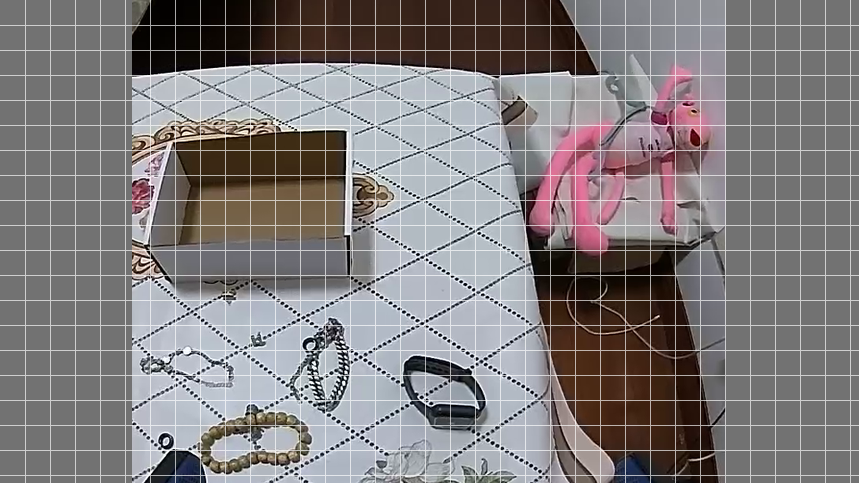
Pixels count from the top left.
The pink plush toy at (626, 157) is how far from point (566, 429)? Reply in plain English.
That's roughly 0.606 meters.
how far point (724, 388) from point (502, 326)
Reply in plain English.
Around 0.611 meters, point to point.
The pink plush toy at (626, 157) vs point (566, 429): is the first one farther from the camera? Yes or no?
yes
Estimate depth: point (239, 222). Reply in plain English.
Somewhere near 0.460 meters.
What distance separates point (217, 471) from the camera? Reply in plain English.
Looks like 0.337 meters.
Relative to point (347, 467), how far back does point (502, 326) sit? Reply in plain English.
0.082 meters farther.
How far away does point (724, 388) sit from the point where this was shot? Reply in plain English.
I'd estimate 0.762 meters.
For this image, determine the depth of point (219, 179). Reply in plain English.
Depth: 0.473 meters.
